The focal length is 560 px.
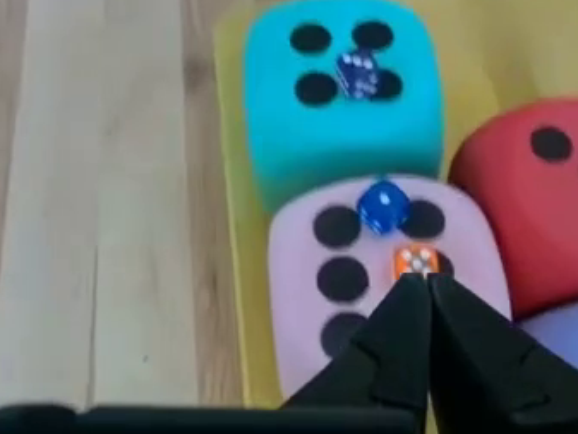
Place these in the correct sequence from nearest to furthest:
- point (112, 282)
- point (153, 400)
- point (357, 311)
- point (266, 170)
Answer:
point (357, 311), point (266, 170), point (153, 400), point (112, 282)

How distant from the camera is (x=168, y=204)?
0.967 feet

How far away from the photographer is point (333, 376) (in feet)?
0.216

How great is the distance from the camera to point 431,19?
33.5 cm

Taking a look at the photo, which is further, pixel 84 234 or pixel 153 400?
pixel 84 234

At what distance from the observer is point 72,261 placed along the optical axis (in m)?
0.285

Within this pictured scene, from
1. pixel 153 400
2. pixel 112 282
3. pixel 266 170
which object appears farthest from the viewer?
pixel 112 282

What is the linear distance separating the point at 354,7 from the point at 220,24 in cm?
11.9

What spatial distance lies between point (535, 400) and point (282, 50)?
0.194 metres

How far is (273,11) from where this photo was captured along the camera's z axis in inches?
9.50

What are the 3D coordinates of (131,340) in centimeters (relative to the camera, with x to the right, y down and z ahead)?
(-6.9, 5.5, 26.8)

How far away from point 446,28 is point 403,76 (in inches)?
5.47

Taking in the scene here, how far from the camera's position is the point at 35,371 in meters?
0.265

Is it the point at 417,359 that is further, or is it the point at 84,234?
the point at 84,234

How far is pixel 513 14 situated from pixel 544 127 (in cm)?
16.5

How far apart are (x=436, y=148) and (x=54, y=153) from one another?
7.90 inches

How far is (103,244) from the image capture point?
0.288m

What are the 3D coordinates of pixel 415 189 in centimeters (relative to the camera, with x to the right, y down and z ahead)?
(4.7, -1.0, 20.0)

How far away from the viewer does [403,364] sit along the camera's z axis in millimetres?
68

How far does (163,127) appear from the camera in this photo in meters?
0.313

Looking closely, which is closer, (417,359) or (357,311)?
(417,359)

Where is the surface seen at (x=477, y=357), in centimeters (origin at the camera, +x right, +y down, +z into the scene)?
(2.4, 1.8, 6.8)

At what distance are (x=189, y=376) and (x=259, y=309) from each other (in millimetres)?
42
